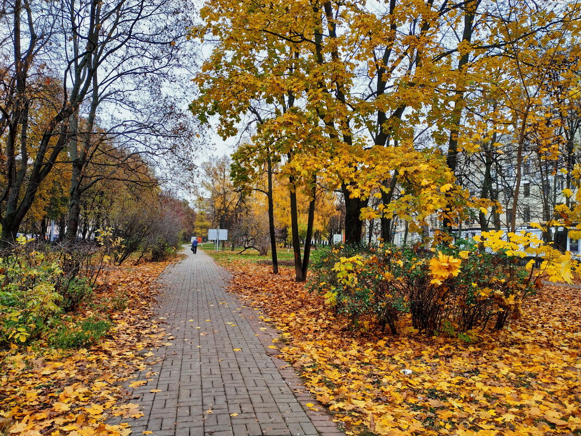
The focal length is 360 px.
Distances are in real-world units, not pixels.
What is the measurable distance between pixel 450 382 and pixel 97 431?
3663 millimetres

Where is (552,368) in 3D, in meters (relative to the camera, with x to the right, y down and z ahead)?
(3.24, 1.85, 4.44)

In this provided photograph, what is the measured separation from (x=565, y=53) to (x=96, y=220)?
3349 cm

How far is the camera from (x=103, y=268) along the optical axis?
905cm

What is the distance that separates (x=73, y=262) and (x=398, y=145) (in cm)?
793

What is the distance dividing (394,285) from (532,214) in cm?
2083

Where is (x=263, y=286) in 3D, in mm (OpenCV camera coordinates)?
(-926, 2358, 12391)

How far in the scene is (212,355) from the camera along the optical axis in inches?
200

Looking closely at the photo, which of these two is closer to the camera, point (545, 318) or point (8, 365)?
point (8, 365)

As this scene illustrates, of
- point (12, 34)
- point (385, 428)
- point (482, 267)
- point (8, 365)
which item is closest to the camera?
point (385, 428)

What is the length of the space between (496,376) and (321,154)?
185 inches

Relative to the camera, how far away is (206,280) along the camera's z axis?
14109mm

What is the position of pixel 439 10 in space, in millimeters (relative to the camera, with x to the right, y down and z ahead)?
(3796, -5268, 9156)

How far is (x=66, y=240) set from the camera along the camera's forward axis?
24.6 ft

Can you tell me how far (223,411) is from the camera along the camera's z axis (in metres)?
3.42

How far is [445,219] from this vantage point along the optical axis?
7.56 m

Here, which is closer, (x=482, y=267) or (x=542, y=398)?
(x=542, y=398)

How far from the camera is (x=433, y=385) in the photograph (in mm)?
4094

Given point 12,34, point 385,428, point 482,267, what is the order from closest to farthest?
point 385,428 < point 482,267 < point 12,34

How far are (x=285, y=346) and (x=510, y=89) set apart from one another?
21.0ft

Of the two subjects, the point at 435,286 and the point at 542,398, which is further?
the point at 435,286

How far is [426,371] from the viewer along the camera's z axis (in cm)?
458

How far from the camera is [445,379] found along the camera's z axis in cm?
428
